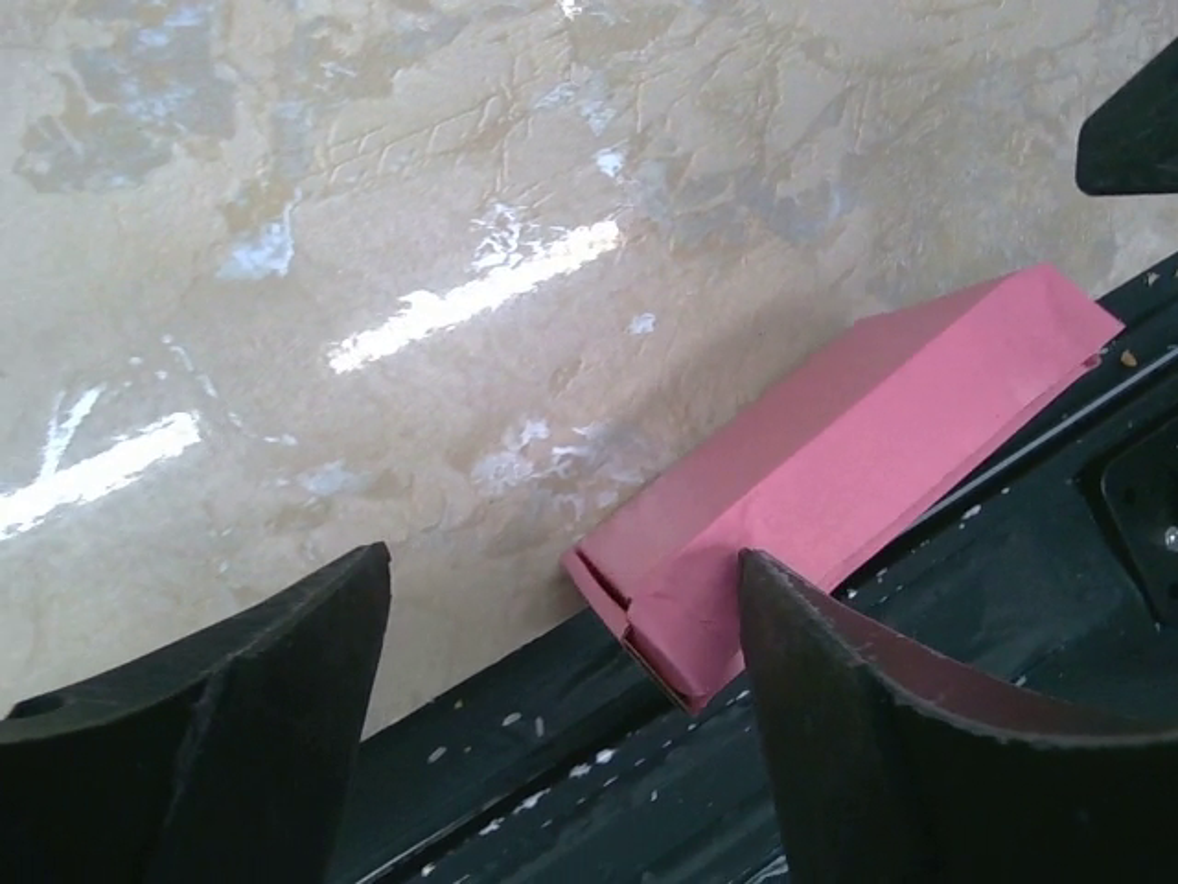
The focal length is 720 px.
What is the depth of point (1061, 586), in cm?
26.2
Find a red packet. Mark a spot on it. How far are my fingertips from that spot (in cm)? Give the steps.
Where the fingertips would meet: at (560, 566), depth ≈ 14.8 cm
Red packet: at (853, 442), depth ≈ 15.9 cm
Forward = object depth - fingertip depth = 15.9 - 14.8 = 1.1 cm
Right of the fingertips ≈ 6.4 cm
Down from the fingertips ≈ -2.6 cm
Straight-line distance = sqrt(forward^2 + right^2 + down^2) = sqrt(1.1^2 + 6.4^2 + (-2.6)^2) = 7.0 cm
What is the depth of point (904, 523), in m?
0.159
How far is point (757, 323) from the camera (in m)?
0.245
